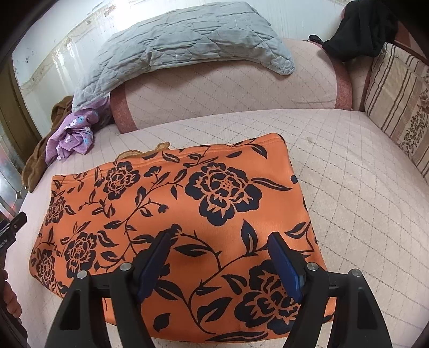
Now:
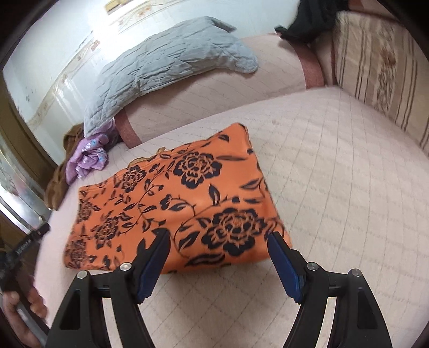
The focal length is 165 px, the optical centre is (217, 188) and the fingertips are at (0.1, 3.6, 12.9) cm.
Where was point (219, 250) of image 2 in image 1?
[262, 328]
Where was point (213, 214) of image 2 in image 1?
[249, 270]
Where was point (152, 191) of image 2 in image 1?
[149, 211]
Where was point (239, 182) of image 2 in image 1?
[282, 225]
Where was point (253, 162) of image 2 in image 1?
[299, 196]
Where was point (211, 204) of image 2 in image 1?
[244, 252]
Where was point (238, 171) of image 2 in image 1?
[281, 207]
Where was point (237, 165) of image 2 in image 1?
[279, 196]
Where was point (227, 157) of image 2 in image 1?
[265, 181]
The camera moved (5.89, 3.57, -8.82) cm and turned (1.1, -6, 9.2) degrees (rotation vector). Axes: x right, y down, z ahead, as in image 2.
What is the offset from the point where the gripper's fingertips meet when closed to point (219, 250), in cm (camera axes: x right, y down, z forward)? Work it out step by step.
In image 1: (262, 328)
Lens distortion: too large to triangulate
Estimated depth: about 17.2 cm
Right of the camera: about 0.3 cm
Down from the camera: about 6.8 cm
From the fingertips = (right, down, depth) - fingertips = (0.3, 6.8, 17.2) - (0.1, 3.6, 12.9) = (0.2, 3.2, 4.3) cm
Between the fingers? no
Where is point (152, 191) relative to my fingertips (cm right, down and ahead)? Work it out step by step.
In image 1: (149, 211)
Lens distortion: small
Without the rotation = (149, 211) rotated by (-1.1, 6, -9.2) degrees = (173, 222)
Shift in y = 222 - 191 = 31 px
Pixels from centre = 222 - 188 = 34 px
Depth = (focal length * move down - pixels from centre * move ahead) / shift = (165 * 3.57 - 34 * (-8.82)) / 31 = (589.05 - (-299.88)) / 31 = 888.93 / 31 = 28.7 cm
Right of the camera: about -11.8 cm
Down from the camera: about 0.6 cm
From the fingertips = (right, down, depth) - fingertips = (-11.8, 0.6, 28.7) - (0.1, 3.6, 12.9) = (-11.9, -3.0, 15.8) cm
Between the fingers? no
